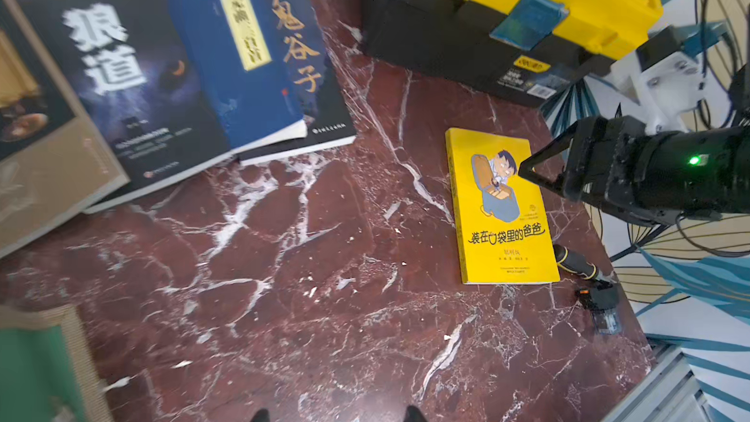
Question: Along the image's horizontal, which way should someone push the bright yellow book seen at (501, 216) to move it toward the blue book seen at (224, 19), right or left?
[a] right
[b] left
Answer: b

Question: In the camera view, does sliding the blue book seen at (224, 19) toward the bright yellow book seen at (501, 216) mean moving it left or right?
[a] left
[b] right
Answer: b

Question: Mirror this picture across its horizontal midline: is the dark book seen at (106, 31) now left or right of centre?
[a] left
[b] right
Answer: a

